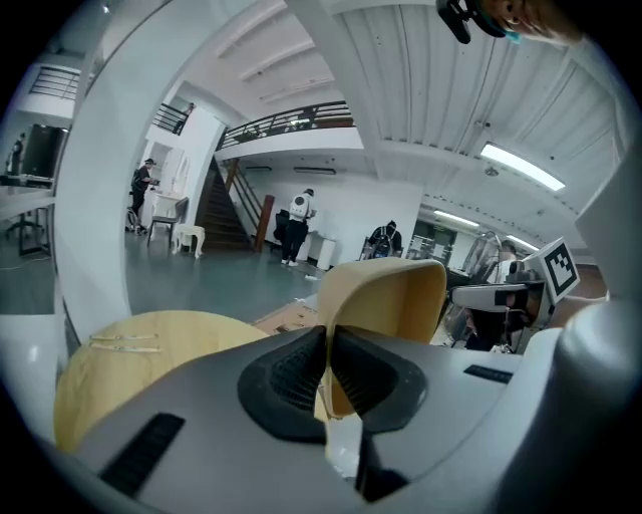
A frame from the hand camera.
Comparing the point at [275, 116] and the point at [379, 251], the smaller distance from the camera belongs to the point at [379, 251].
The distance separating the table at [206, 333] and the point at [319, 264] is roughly 3.15 m.
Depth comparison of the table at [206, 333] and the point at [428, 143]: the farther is the point at [428, 143].
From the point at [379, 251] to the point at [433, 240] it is 3.46 m.
